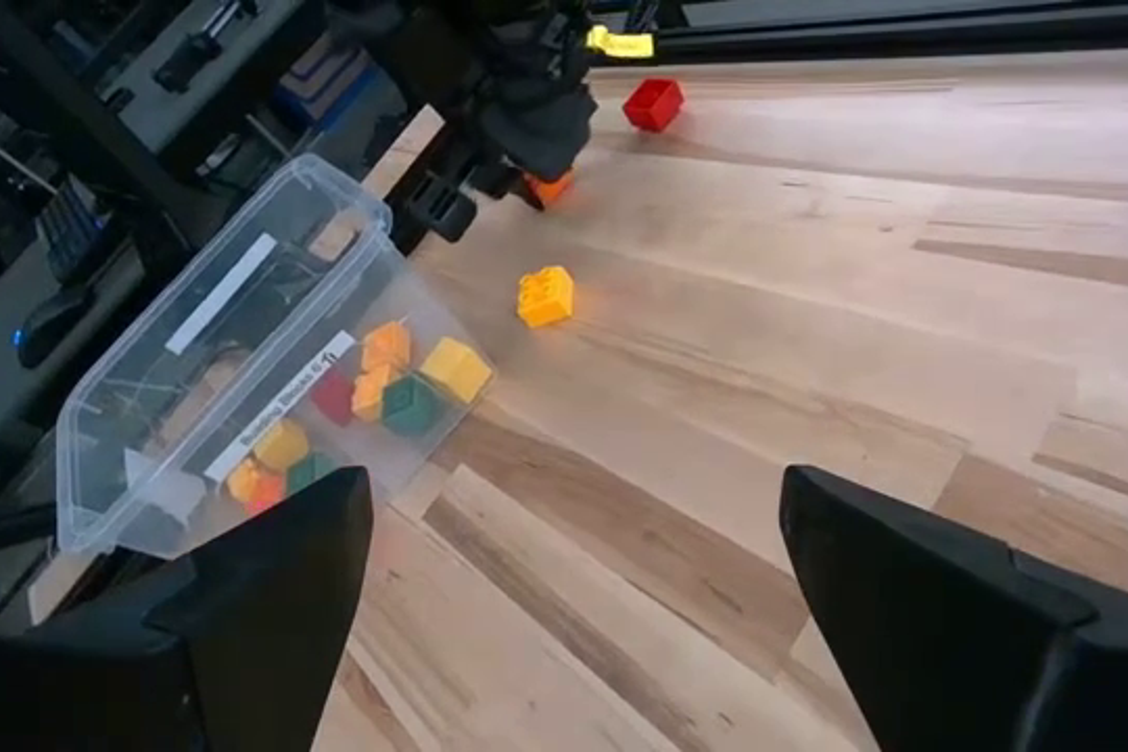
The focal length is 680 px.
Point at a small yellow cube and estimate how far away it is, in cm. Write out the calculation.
Pixel: (546, 285)
Endpoints: (546, 268), (546, 324)
Apparent size = 324 - 268 = 56 px
Physical size ≈ 3.9 cm
Distance from the camera = focal length * physical size / apparent size = 680 * 3.9 / 56 = 47.4 cm
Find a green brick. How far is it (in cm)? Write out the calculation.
Pixel: (412, 406)
Endpoints: (385, 423), (432, 391)
Apparent size = sqrt((432 - 385)^2 + (423 - 391)^2) = 57 px
Physical size ≈ 3.5 cm
Distance from the camera = focal length * physical size / apparent size = 680 * 3.5 / 57 = 41.8 cm
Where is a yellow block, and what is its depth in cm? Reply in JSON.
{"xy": [454, 366], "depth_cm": 43.5}
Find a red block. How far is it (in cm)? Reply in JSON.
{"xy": [654, 103], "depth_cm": 50.2}
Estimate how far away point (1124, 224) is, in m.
0.297
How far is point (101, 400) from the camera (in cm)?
46.8
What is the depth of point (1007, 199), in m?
0.334
